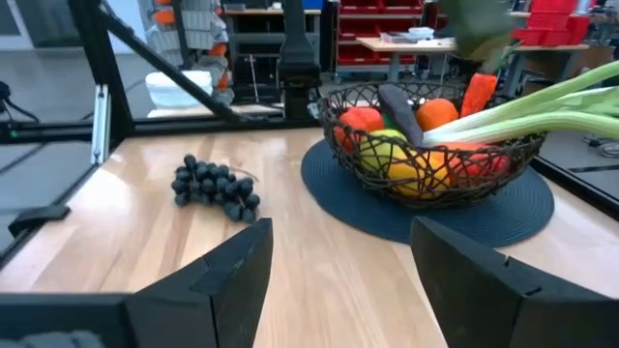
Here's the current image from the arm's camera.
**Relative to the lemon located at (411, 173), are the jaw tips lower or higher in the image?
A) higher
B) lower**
B)

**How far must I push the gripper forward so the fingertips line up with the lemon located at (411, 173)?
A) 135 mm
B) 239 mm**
B)

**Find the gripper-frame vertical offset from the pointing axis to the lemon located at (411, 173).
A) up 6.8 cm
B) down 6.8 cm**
B)

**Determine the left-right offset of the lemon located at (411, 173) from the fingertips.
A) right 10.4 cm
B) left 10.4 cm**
A)

